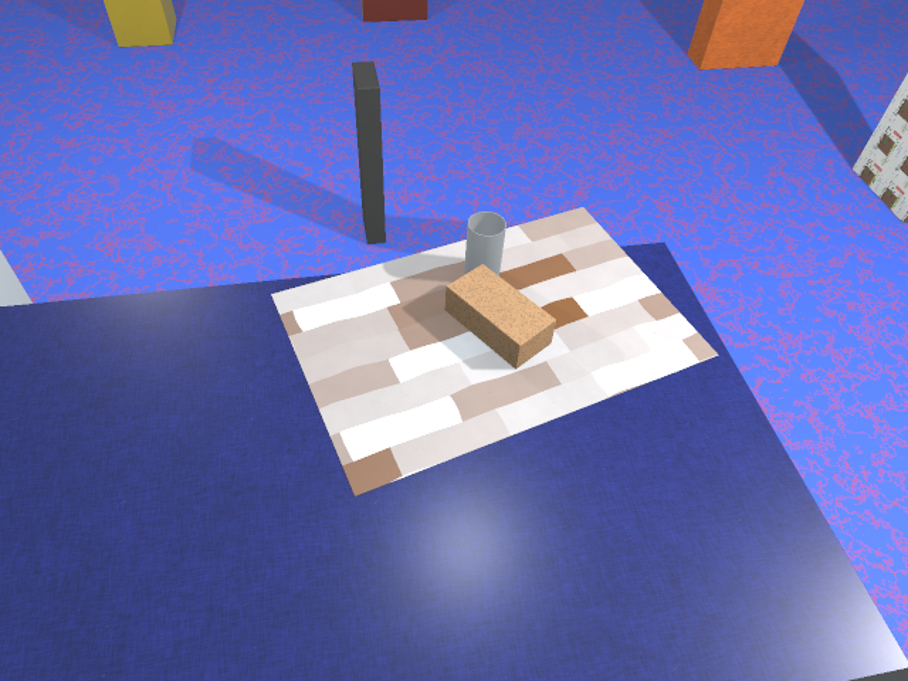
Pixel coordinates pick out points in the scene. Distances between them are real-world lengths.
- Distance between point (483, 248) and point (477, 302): 0.108 metres
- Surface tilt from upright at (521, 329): 90 deg
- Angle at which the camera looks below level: 49 deg
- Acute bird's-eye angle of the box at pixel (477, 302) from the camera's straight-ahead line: 46 deg
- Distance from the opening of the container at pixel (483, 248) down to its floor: 0.112 metres
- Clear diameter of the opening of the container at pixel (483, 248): 0.063 metres
